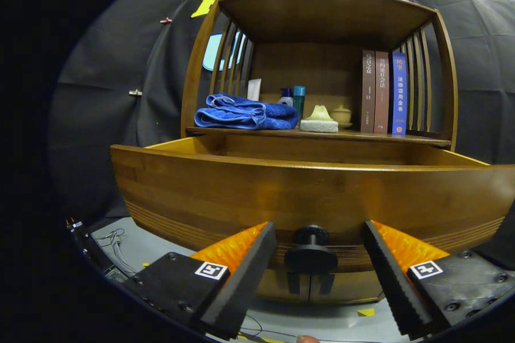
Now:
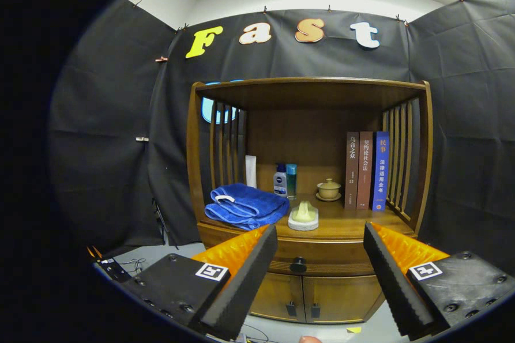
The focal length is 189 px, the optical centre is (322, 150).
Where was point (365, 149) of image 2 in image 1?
[381, 66]
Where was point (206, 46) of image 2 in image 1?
[212, 7]
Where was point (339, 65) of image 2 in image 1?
hidden
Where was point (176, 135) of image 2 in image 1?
[172, 87]
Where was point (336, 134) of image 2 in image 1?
[347, 66]
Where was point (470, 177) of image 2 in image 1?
[478, 129]
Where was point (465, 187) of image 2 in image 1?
[474, 140]
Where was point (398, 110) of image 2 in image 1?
[410, 42]
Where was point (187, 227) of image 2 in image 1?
hidden
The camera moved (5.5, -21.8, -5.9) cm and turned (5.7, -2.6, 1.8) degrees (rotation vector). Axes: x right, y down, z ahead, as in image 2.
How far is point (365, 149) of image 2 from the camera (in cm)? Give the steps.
Same point in image 1: (381, 66)
Lens distortion: too large to triangulate
Estimated depth ~ 53.4 cm
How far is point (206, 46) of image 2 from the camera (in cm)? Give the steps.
Same point in image 1: (212, 7)
Lens distortion: too large to triangulate
Estimated depth ~ 99.3 cm
